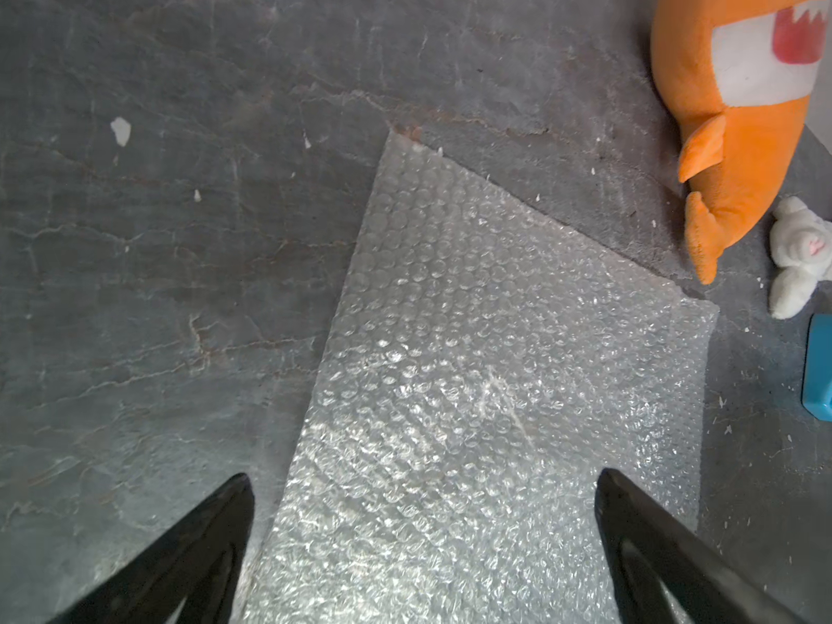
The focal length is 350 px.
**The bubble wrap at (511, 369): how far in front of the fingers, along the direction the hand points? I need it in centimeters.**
11.0 centimeters

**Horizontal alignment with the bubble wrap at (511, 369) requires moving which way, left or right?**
Right

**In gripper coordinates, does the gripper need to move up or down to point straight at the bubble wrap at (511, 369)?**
Down

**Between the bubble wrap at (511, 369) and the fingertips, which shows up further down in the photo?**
The fingertips

